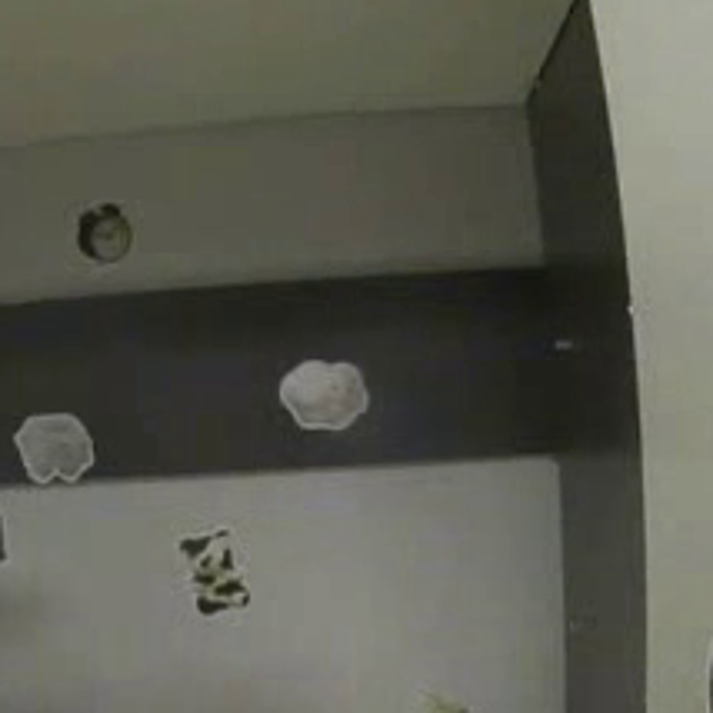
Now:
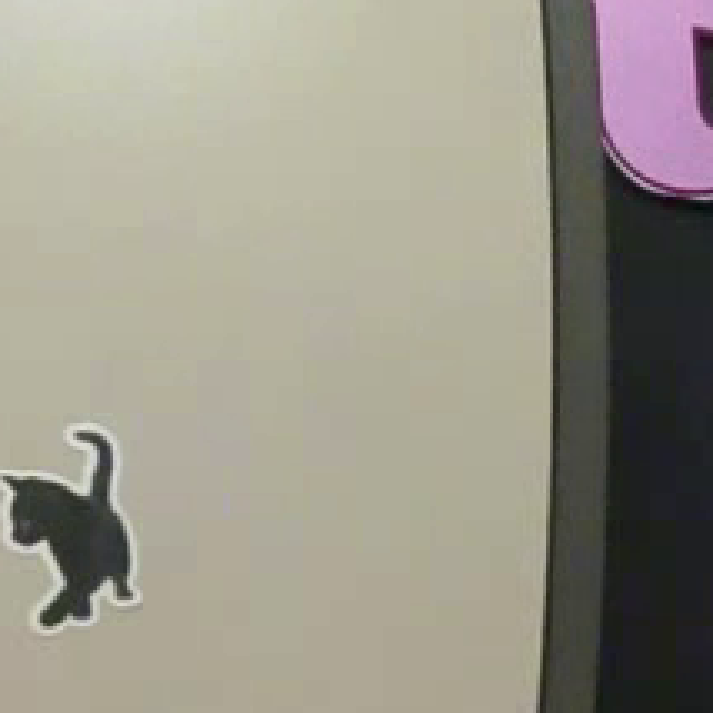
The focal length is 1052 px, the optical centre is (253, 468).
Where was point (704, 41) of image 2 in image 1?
out of view
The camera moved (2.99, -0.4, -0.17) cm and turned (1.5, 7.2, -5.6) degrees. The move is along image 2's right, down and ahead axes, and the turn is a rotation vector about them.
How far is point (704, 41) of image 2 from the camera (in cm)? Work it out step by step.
Same point in image 1: out of view, so can't triangulate
Depth by eye ~ 71.4 cm
